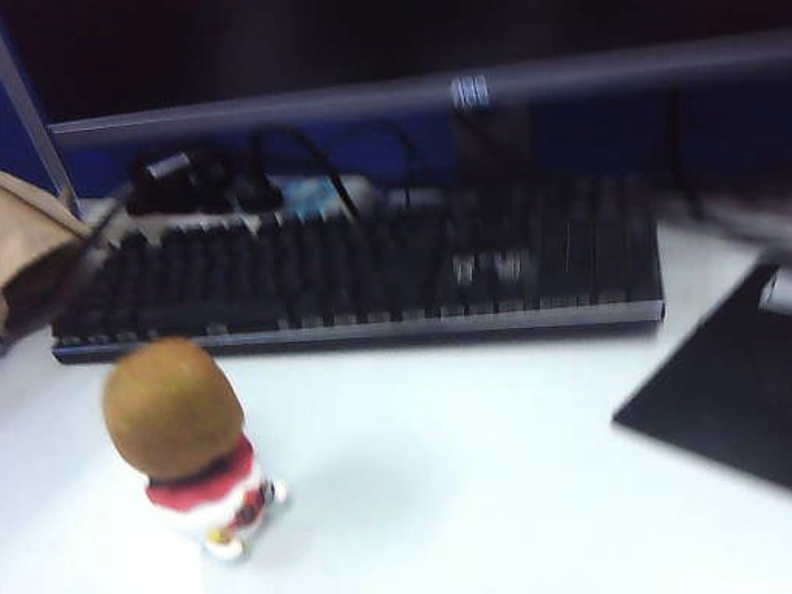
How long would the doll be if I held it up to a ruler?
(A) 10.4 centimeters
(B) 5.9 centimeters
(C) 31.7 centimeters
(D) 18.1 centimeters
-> (A)
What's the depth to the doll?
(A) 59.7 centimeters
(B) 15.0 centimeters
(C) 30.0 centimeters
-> (C)
